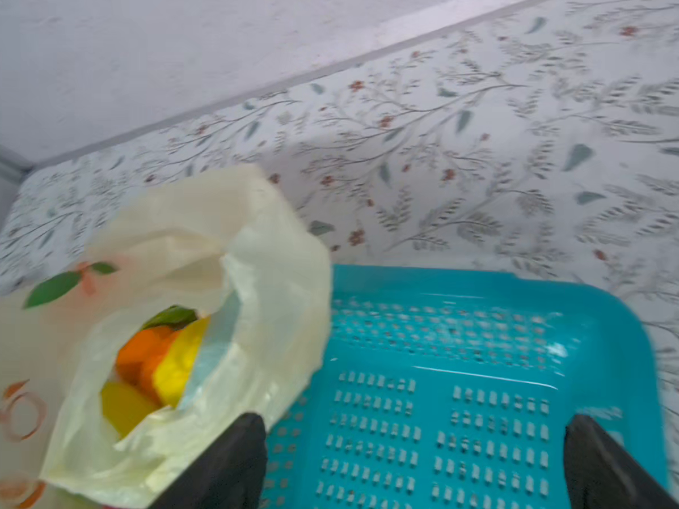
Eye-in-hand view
### What's farther from the viewpoint: the point at (518, 370) or the point at (25, 33)?
the point at (25, 33)

### Can you measure the point at (631, 485) to the point at (118, 496)? Round it. Don't use digits.
nine inches

### Please report the distance between the lens and the point at (166, 123). Round it. Don't use digits.
twenty-four inches

### Judge whether the point at (118, 496) lies more than 20 inches away from the camera.
no

### From the camera, how far is the point at (355, 300)? Round it. Don't use digits.
ten inches

### Report the depth value at the point at (411, 501). Round it. Don't use digits.
eleven inches

